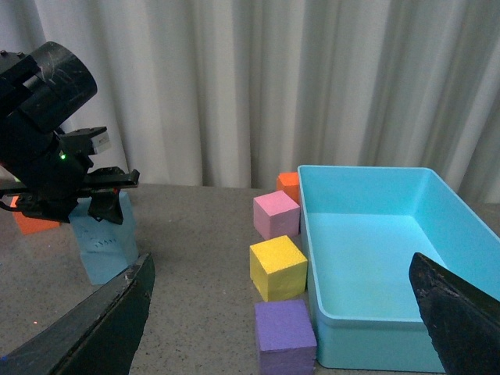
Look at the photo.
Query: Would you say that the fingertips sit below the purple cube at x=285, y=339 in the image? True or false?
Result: False
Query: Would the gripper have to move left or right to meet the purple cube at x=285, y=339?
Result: Right
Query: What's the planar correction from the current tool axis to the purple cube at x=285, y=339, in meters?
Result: 0.027 meters to the right, 0.220 meters down
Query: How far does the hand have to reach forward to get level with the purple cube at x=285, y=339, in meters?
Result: 0.123 meters
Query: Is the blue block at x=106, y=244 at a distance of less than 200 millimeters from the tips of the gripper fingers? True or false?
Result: False
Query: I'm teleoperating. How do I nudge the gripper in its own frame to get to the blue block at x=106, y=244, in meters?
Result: 0.199 meters to the left, 0.196 meters down, 0.243 meters forward
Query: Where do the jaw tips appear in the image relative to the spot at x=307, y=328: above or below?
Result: Above
